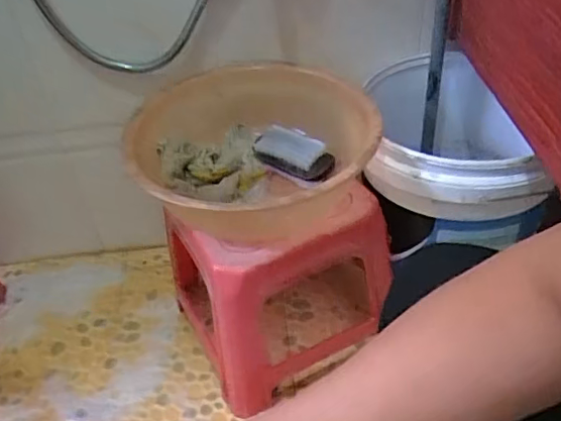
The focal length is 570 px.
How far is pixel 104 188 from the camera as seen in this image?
1072 millimetres

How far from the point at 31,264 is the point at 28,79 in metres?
0.420

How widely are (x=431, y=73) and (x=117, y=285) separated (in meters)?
0.677

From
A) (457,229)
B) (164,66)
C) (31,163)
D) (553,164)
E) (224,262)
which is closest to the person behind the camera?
(553,164)

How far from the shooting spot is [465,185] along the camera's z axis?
28.02 inches

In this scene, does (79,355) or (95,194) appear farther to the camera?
(95,194)

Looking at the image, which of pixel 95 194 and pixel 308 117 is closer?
pixel 308 117

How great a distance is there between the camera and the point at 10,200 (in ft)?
3.452

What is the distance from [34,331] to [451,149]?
0.804 m

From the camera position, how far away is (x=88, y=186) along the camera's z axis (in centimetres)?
106.5

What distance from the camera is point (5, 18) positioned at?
81.6 centimetres

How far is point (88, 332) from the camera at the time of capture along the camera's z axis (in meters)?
1.005

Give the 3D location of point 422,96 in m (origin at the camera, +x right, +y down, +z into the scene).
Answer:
(0.240, -0.193, 0.975)

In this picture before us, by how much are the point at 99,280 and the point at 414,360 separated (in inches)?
34.98

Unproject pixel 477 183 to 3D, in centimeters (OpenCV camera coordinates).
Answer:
(24.3, -3.3, 70.7)

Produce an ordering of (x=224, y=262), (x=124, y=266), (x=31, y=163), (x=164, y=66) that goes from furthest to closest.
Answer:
1. (x=124, y=266)
2. (x=31, y=163)
3. (x=164, y=66)
4. (x=224, y=262)

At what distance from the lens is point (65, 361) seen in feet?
3.142

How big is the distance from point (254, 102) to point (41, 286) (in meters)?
0.561

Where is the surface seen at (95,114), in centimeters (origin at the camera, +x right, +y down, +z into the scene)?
(-30.3, -15.7, 93.0)

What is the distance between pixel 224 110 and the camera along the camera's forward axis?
94.1cm

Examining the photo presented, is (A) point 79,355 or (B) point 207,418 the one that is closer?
(B) point 207,418

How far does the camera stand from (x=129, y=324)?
3.331ft

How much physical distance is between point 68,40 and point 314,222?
0.457 m
